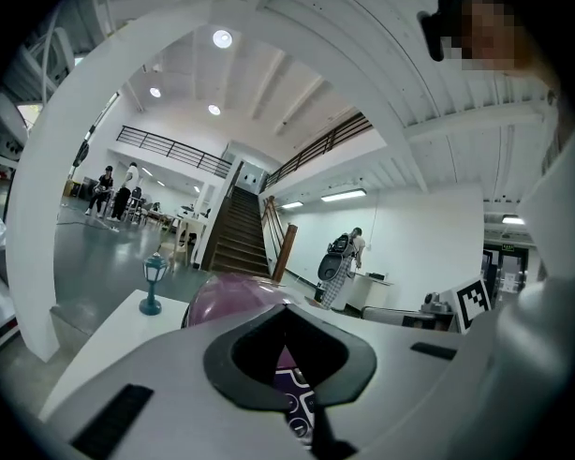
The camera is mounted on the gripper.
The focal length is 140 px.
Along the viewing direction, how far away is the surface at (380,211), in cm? Approximately 265.2 centimeters.
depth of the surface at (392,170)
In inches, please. It's about 82.6 inches away.
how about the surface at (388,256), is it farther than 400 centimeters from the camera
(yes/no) no
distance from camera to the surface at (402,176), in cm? Around 213.3 centimeters.
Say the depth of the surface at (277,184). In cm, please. 461.2 centimeters from the camera.
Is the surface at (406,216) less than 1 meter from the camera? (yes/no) no
